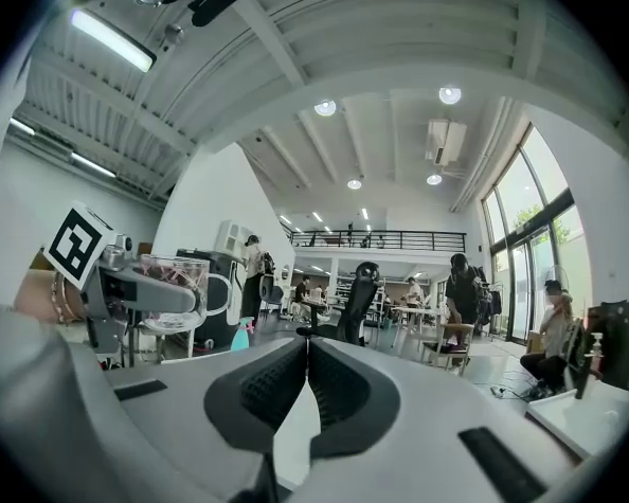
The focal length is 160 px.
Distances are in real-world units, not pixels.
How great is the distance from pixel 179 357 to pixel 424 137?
7381 millimetres

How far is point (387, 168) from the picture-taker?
230.21 inches

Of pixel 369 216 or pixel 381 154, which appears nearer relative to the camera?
pixel 381 154

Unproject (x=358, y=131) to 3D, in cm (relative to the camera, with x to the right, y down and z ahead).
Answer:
(149.3, -403.2, 455.2)

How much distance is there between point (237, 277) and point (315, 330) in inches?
44.63

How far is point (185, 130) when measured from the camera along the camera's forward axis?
1.533 meters

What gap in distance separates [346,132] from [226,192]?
456.4 centimetres

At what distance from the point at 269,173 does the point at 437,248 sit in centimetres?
786.5

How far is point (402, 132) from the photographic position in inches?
162.66

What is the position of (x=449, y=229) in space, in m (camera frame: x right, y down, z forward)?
(5.478, -0.932, 5.328)

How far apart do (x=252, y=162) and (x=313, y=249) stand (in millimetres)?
4660

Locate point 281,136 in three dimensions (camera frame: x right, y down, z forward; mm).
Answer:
(-1182, -4195, 4975)

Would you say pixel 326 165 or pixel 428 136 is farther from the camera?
pixel 326 165

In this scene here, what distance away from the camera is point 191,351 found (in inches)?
32.92

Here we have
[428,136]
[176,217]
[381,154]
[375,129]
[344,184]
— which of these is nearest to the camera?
[176,217]

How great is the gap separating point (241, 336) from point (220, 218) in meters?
2.798

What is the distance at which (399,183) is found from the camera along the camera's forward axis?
20.807 ft

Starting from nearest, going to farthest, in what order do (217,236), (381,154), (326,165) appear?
1. (217,236)
2. (381,154)
3. (326,165)

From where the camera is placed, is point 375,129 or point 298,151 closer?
point 375,129

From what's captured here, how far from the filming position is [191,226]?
5.589ft

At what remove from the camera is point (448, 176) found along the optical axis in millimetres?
4953

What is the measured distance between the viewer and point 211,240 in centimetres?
263.7

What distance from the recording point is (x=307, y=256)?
23.516ft
